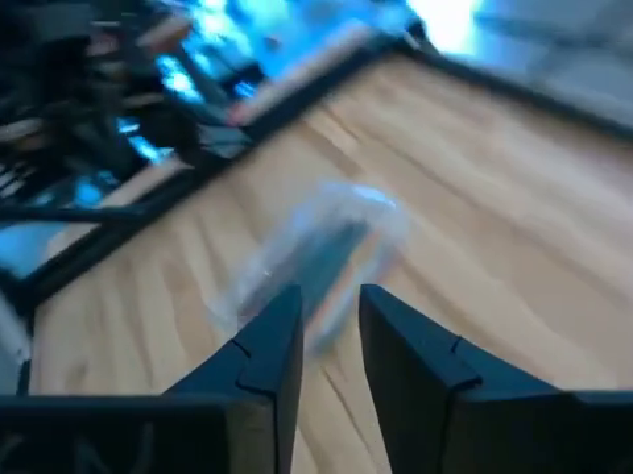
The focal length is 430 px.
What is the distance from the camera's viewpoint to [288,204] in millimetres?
572

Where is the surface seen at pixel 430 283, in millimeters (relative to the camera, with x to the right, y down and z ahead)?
(107, 44, 411)

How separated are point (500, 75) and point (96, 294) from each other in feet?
2.09

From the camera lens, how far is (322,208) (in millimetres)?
538

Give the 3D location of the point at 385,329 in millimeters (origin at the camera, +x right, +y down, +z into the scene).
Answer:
(13, 18, 85)

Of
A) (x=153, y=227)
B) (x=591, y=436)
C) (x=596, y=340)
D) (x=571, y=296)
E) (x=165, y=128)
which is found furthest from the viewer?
(x=153, y=227)

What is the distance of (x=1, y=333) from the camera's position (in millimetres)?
604

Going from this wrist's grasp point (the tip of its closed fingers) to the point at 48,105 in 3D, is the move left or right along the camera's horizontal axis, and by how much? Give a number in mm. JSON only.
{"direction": "left", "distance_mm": 230}

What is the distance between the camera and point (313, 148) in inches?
24.71

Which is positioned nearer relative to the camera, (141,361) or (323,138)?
(141,361)

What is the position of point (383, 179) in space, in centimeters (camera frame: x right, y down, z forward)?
(8.0, -7.0, 52.6)

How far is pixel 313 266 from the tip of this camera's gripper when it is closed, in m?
0.37

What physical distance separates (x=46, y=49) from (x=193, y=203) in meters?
0.35

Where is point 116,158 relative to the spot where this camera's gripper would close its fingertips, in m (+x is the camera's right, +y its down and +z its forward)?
(-0.178, -0.086, 0.253)

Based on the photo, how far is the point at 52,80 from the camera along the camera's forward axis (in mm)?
352

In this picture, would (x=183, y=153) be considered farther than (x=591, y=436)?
Yes

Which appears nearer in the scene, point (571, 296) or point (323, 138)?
point (571, 296)

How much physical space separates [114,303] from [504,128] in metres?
0.56

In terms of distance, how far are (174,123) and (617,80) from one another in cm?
54.6

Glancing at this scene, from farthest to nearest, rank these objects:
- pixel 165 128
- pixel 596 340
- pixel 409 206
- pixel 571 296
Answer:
pixel 165 128 → pixel 409 206 → pixel 571 296 → pixel 596 340

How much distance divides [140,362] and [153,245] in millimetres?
204

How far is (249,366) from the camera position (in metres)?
0.06

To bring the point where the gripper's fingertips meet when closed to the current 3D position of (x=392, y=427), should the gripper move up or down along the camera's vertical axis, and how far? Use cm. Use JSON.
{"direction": "down", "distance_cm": 1.9}

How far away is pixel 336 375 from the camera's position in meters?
0.39

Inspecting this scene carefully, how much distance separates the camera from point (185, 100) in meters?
0.61

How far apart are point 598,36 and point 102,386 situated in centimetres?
73.4

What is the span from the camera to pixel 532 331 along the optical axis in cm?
34.7
